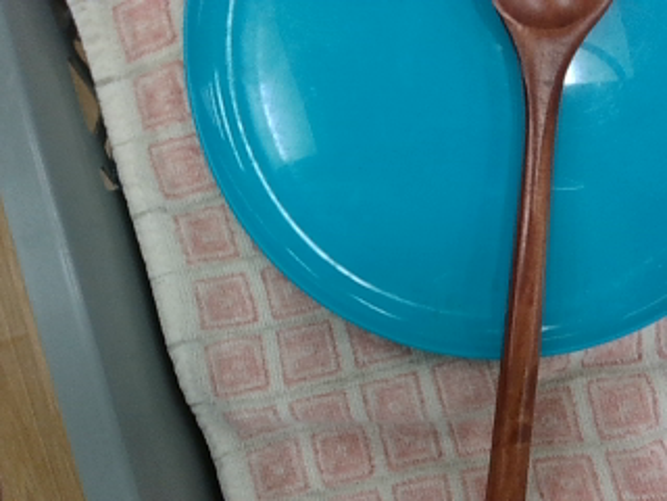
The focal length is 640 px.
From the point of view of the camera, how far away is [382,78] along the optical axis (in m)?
0.19

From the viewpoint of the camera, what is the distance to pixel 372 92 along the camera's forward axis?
7.36 inches

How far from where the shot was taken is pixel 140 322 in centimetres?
19.9

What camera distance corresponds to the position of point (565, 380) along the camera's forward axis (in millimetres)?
193

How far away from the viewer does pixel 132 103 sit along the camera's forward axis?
19.8 cm

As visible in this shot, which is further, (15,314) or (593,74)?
(15,314)

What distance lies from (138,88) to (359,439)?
0.13 meters

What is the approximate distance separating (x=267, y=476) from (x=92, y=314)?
0.08 metres

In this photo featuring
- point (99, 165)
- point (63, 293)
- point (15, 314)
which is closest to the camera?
point (63, 293)

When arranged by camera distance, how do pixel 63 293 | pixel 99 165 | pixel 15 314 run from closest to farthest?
1. pixel 63 293
2. pixel 99 165
3. pixel 15 314

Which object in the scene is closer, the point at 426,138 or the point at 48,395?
the point at 426,138

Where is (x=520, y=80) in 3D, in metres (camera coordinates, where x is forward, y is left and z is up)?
(0.182, -0.050, 0.048)

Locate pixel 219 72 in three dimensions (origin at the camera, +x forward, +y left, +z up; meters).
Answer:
(0.188, 0.037, 0.052)

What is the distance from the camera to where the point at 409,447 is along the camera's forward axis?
0.673 ft

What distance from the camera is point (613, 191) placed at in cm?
18.2

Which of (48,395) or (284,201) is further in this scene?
(48,395)

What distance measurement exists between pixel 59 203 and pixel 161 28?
6.1 cm

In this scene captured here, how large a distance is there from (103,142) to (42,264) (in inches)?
1.91

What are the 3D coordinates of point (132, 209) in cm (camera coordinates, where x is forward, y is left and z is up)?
(20.1, 6.7, 1.2)

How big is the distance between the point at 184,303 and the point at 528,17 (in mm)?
130

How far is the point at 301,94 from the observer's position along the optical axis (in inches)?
7.44

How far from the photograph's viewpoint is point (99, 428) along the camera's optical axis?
0.18m

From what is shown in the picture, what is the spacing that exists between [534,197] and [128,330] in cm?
12.4
